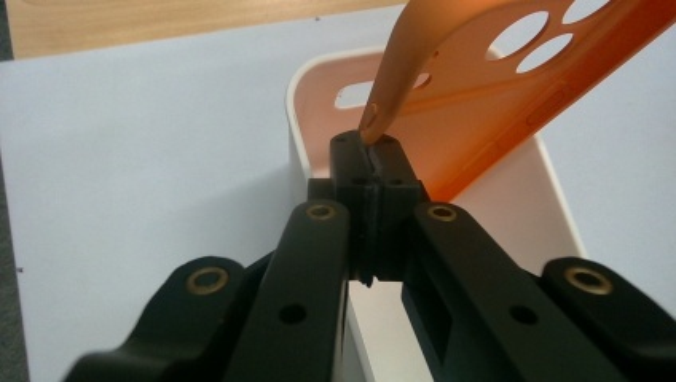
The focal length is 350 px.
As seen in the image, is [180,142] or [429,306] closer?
[429,306]

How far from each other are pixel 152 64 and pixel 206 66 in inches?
1.29

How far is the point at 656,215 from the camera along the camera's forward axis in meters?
0.251

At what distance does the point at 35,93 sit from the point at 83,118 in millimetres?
30

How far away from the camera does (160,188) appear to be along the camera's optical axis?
199 millimetres

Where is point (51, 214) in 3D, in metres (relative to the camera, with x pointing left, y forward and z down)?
(0.155, 0.186, 0.012)

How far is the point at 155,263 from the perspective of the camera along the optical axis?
0.618ft

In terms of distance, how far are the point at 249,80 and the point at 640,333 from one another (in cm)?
22.2

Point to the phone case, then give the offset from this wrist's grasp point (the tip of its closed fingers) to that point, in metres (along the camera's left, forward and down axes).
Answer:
(485, 88), offset (-0.045, 0.008, -0.030)

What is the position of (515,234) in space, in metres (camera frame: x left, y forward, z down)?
(-0.083, 0.161, 0.020)

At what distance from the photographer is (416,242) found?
0.078 meters

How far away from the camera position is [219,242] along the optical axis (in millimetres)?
196

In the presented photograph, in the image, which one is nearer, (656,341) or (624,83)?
(656,341)

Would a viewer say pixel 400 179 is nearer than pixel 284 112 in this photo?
Yes

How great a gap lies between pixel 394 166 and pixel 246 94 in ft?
0.512

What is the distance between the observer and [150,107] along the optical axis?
0.688 ft

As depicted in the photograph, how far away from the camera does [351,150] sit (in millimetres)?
107

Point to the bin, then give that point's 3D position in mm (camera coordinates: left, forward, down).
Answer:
(308, 102), at (13, 150, -39)

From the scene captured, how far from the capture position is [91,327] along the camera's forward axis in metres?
0.176
